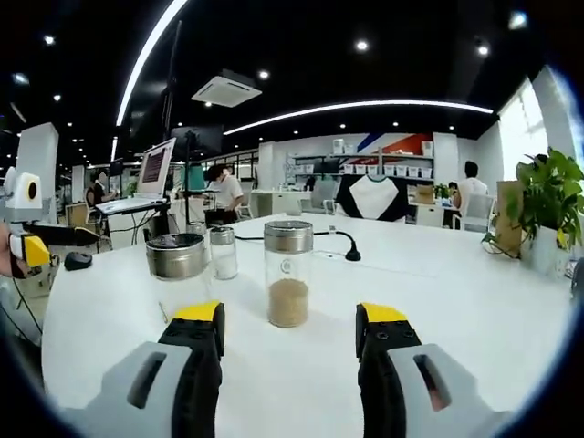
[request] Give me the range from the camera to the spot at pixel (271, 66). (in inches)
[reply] 87.7 inches
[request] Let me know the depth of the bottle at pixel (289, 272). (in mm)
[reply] 192 millimeters
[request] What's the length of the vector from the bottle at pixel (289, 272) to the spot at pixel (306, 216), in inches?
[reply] 32.8 inches
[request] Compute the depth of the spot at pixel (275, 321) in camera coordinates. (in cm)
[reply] 20.5 centimeters
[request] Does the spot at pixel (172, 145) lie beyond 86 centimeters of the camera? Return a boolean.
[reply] false
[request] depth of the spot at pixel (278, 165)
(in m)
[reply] 6.255 meters
